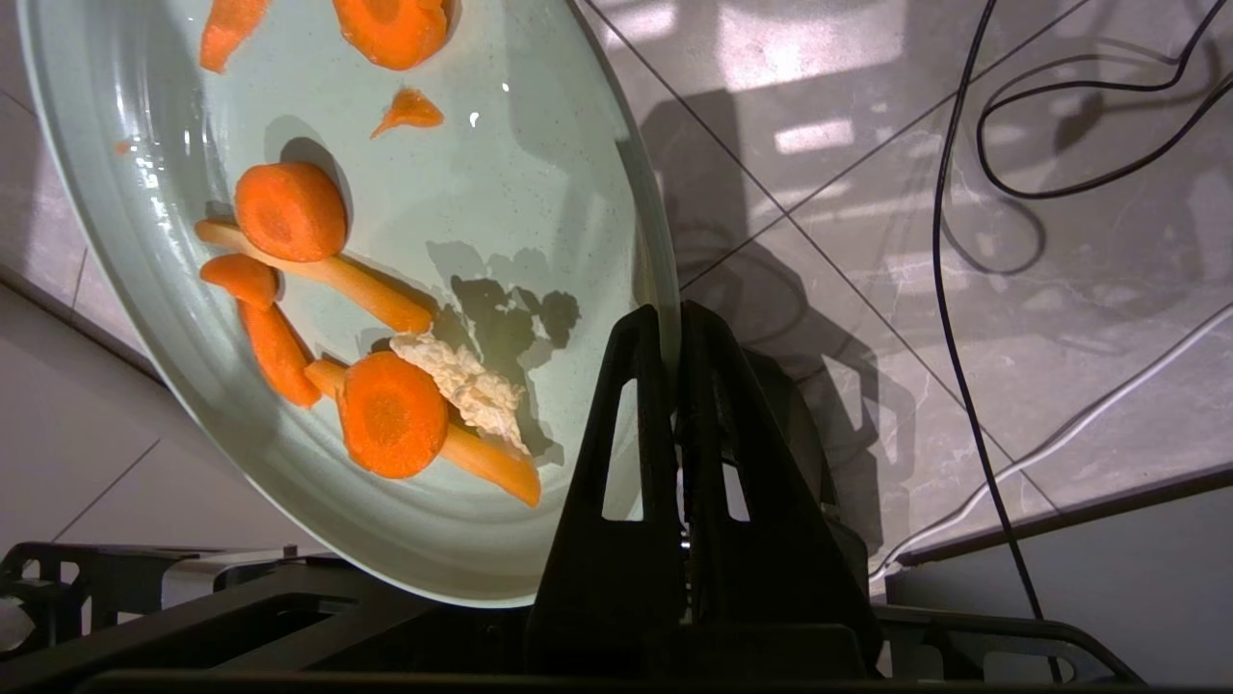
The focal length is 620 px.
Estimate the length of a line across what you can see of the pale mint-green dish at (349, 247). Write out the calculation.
True span ~ 14.0 cm
Endpoints: (349, 44), (349, 558)
Span in the image = 558 - 44 = 514 px
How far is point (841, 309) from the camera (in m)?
0.626
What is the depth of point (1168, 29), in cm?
41.3
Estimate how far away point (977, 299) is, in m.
0.583
